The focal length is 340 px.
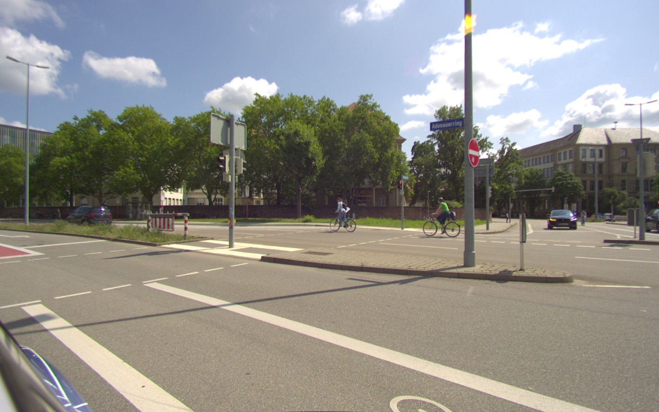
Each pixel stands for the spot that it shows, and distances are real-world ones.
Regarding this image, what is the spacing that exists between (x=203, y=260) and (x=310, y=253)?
3.01 metres

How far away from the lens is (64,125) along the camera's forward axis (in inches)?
2362

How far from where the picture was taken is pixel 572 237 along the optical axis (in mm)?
17923

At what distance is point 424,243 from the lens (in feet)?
43.9

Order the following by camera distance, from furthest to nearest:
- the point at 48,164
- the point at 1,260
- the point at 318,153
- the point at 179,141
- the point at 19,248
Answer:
the point at 48,164 → the point at 179,141 → the point at 318,153 → the point at 19,248 → the point at 1,260

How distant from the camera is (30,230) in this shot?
896 inches

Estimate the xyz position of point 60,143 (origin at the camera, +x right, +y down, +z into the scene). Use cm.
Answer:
(-4161, -943, 5407)

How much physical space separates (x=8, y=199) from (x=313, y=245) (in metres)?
92.1

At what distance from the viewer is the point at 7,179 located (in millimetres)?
72289

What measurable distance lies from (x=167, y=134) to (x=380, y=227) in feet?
146

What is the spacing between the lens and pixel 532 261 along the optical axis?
28.1ft

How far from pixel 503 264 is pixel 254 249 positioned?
7.55m

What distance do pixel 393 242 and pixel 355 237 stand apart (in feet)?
10.5

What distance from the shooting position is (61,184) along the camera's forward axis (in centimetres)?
5529

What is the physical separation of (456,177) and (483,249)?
2376 inches

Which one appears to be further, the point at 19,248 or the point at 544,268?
the point at 19,248

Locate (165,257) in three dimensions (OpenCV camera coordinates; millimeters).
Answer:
(-4835, 1557, 10408)

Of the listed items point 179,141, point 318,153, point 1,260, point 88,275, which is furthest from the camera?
point 179,141

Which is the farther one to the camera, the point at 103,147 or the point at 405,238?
the point at 103,147

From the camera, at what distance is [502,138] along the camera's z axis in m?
64.9

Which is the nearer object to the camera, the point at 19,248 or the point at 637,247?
the point at 637,247

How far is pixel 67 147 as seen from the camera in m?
53.8

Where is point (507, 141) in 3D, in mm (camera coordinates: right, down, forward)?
(34532, -11518, 64510)
